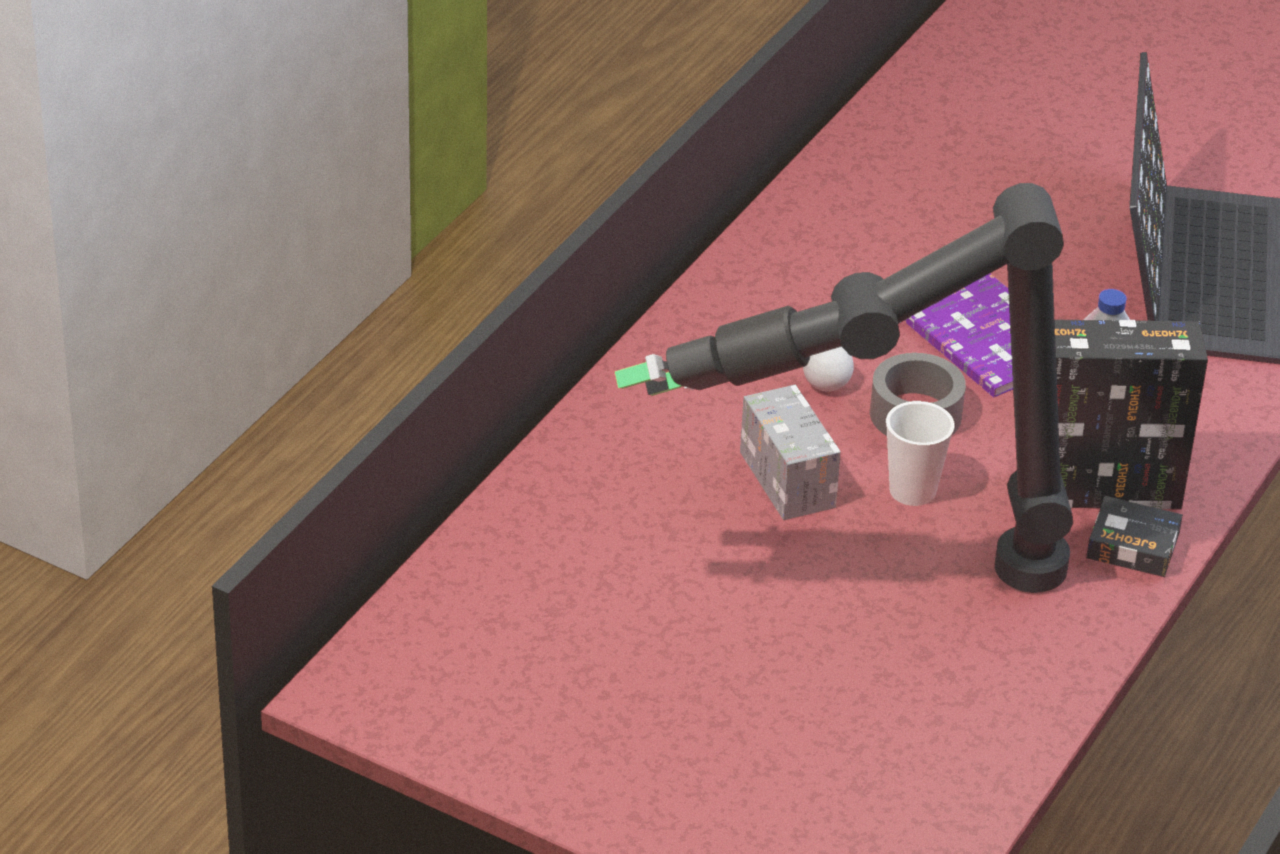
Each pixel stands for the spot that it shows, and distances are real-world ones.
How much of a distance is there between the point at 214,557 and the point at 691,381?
1.708 m

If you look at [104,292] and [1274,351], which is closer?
[1274,351]

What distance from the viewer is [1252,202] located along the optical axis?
415.2 centimetres

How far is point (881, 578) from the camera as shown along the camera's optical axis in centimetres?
362.9

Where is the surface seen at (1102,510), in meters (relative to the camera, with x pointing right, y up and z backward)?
(0.495, -0.089, -3.681)

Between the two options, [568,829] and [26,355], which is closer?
[568,829]

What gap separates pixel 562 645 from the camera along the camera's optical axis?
11.596 feet

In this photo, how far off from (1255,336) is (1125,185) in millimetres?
330

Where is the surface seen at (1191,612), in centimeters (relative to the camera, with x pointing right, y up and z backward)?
(78.8, -26.5, -490.9)

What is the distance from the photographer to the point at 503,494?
12.183 ft

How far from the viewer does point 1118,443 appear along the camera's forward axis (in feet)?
12.031

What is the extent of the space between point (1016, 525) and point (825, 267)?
56.0cm

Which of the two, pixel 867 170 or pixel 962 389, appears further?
pixel 867 170

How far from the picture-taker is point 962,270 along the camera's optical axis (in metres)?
3.325

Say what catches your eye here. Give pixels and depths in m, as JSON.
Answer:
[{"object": "box", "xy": [1134, 536], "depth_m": 3.650}]

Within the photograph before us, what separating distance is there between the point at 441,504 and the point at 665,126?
2180mm

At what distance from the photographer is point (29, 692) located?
15.455ft

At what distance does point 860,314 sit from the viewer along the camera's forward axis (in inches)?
129.97
